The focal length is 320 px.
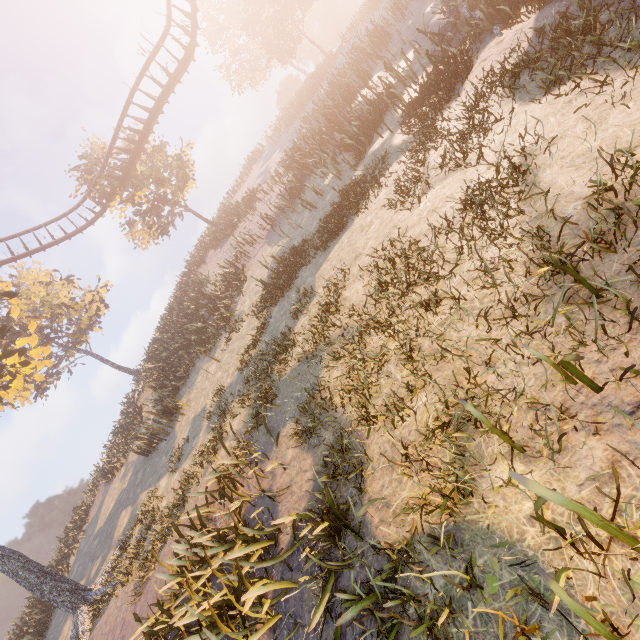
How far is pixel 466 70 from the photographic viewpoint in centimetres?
841

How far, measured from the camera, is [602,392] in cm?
273

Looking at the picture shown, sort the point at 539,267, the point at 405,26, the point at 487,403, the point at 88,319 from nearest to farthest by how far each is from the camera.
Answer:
the point at 487,403
the point at 539,267
the point at 405,26
the point at 88,319

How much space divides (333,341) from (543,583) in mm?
5372

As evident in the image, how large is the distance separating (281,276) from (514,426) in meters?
11.3

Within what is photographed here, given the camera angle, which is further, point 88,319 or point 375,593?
point 88,319

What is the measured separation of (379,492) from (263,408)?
510cm

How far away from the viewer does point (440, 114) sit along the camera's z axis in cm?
808

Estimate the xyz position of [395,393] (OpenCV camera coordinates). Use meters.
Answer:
(1.03, 1.01, 4.39)

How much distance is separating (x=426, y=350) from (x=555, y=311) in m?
1.86

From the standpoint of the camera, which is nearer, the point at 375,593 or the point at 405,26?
the point at 375,593

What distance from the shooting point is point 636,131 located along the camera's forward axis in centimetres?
374

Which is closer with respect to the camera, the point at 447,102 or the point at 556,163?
the point at 556,163

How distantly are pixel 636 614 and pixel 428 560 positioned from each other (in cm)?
159

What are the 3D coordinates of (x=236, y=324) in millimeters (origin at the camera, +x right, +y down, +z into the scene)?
(-4049, 218, 15516)

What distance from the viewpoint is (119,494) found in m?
17.9

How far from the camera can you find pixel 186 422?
14375mm

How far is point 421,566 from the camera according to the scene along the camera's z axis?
322 cm

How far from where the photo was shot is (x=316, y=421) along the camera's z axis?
576 centimetres

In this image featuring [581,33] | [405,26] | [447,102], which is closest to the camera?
[581,33]

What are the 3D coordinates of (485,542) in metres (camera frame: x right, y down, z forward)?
(1.48, 1.99, 2.87)

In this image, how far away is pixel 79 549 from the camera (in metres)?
19.0

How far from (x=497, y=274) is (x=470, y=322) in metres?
0.76
